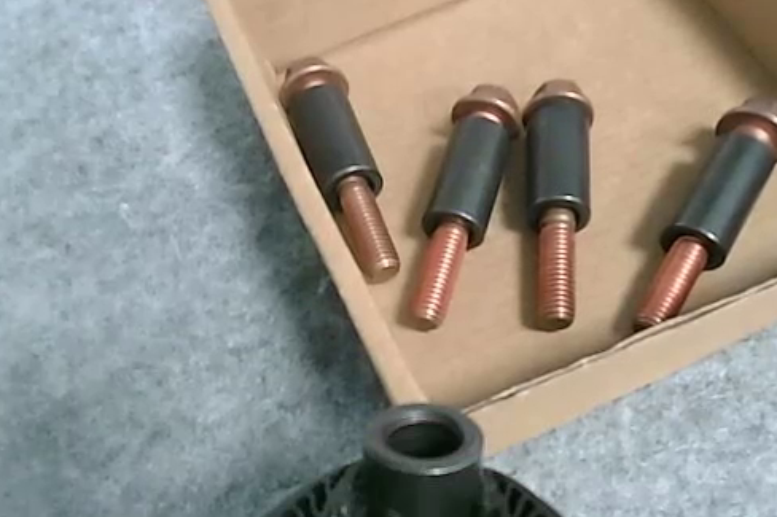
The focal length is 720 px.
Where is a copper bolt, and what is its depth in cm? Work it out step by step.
Position in the image: (448, 244)
Edges: (420, 328), (456, 218)
Span in the image = √((456 - 420)² + (328 - 218)²) = 116 px
Actual span ≈ 3.0 cm
Distance from the camera = focal length × actual span / span in the image = 720 × 3.0 / 116 = 18.6 cm
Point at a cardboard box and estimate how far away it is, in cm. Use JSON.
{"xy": [667, 46], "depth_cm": 22.0}
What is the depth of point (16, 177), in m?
0.22
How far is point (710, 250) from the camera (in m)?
0.18
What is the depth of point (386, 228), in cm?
19.1
